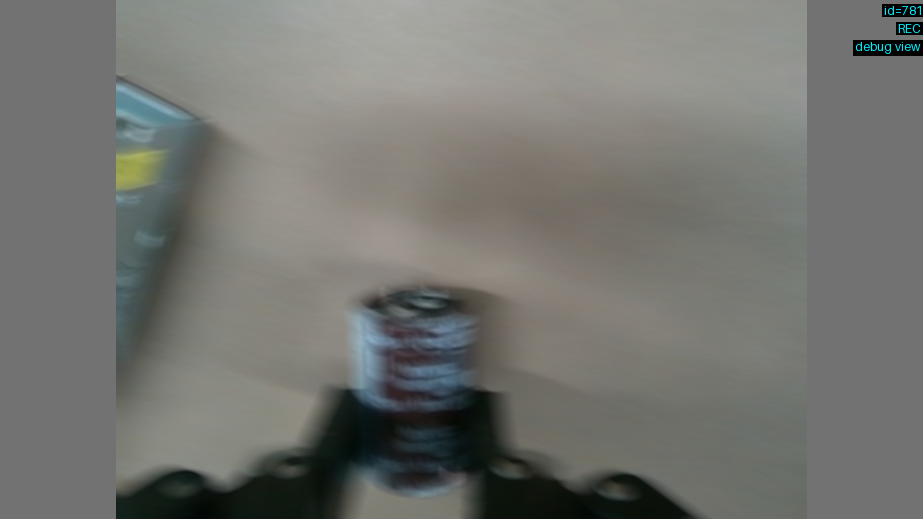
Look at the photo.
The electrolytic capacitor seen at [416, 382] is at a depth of 14.2 cm.
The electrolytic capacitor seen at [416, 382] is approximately 2.7 cm in width.
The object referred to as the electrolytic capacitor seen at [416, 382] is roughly 5.2 cm long.
